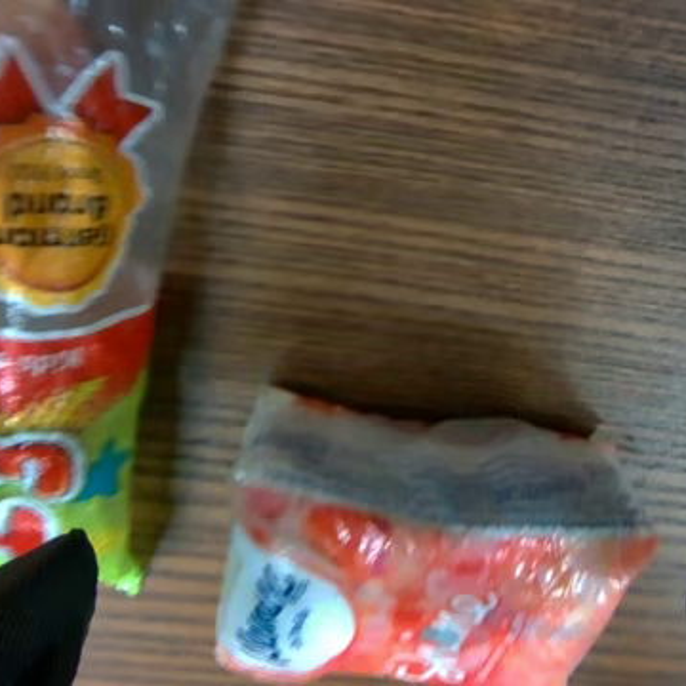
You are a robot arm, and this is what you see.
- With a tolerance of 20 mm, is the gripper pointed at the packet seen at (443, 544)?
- Yes
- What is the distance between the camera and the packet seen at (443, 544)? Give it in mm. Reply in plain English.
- The estimated depth of the packet seen at (443, 544) from the camera is 95 mm.
